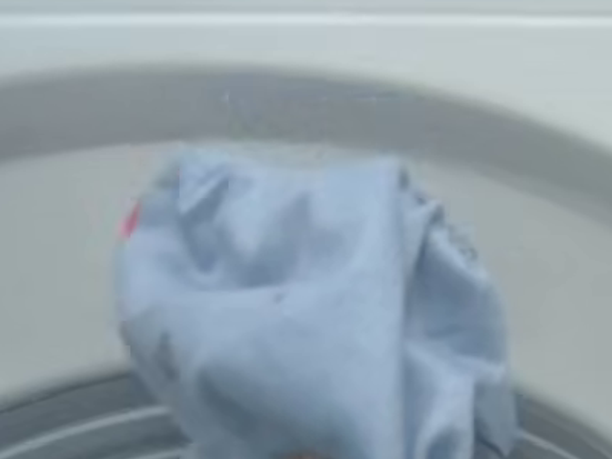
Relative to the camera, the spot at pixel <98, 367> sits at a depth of 6.8 inches.
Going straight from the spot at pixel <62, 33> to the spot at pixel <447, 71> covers 3.0 inches.
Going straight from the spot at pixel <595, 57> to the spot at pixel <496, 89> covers 1.0 inches.
